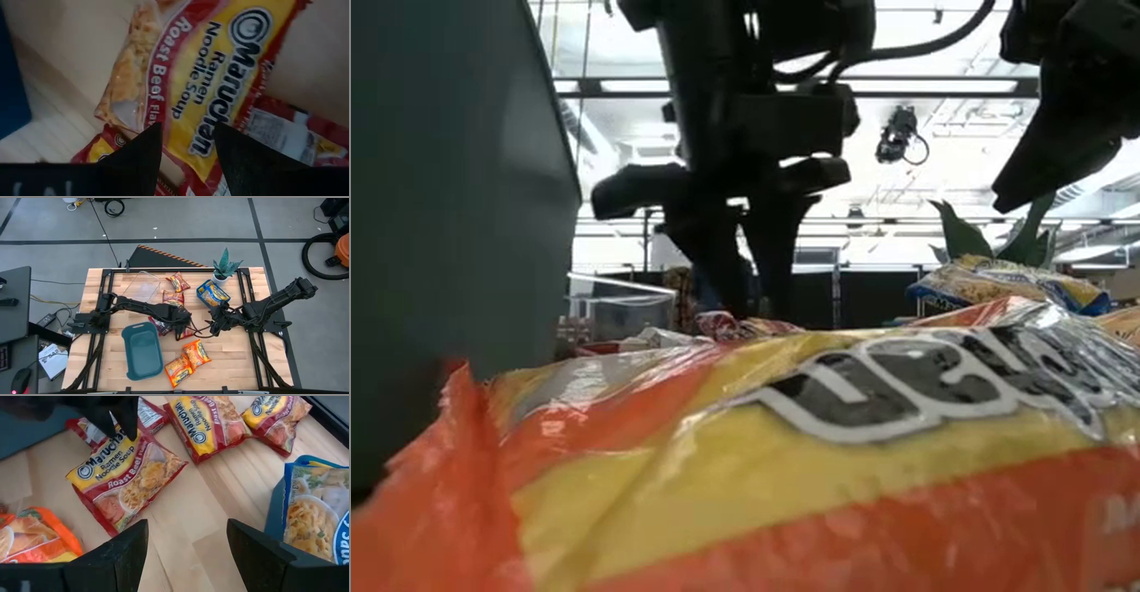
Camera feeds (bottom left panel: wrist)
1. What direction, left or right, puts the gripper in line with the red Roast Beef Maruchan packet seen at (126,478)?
left
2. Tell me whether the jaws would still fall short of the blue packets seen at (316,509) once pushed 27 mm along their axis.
Yes.
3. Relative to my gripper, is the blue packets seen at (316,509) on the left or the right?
right
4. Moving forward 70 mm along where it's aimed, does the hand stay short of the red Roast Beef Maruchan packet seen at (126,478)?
Yes.
